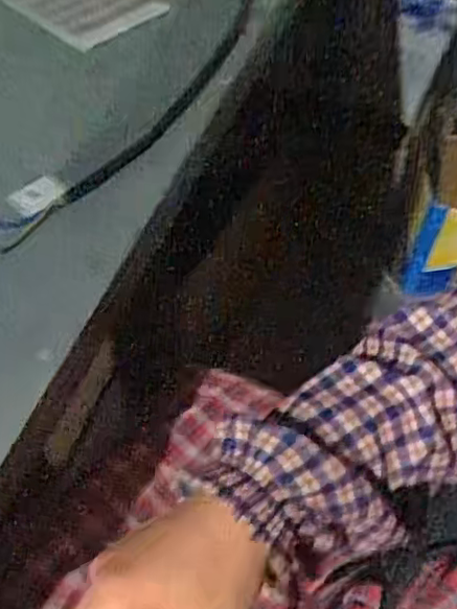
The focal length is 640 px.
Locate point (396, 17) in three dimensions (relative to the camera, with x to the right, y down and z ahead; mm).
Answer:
(246, -409, 1171)

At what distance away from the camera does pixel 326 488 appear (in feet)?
0.93

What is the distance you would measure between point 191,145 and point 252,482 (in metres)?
0.37

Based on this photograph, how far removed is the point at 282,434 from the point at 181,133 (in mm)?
354

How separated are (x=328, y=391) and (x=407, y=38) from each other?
3.374 ft

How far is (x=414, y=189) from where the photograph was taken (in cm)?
114.1

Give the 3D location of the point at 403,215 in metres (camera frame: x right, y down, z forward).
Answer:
(0.281, -0.124, 1.178)

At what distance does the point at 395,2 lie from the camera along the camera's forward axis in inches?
45.53

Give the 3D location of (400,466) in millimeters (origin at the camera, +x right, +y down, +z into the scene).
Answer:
(84, 82, 315)

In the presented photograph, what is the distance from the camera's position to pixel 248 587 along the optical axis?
0.27 metres

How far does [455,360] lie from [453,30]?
105.0cm

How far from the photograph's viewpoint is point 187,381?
0.59 meters

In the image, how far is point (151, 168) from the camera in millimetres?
563

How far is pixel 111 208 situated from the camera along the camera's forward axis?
1.741 ft

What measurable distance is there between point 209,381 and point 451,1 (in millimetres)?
883

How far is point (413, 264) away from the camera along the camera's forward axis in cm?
123.8

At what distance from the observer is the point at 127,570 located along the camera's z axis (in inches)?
10.16
